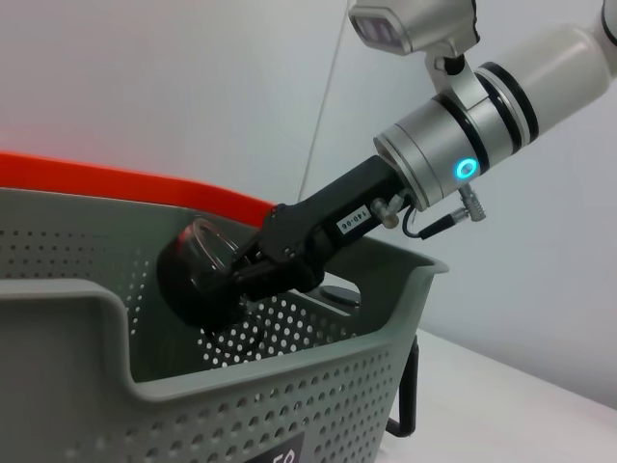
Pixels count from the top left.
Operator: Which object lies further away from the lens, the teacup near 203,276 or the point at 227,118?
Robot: The point at 227,118.
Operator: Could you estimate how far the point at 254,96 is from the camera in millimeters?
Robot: 576 millimetres.
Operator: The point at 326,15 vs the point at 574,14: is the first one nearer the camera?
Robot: Yes.
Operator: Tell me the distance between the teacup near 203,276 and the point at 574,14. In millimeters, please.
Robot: 731 millimetres.
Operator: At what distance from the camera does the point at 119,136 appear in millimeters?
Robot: 465 millimetres.
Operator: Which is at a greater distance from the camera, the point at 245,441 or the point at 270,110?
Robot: The point at 270,110.
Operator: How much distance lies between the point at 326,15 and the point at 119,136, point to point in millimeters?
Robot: 285 millimetres.
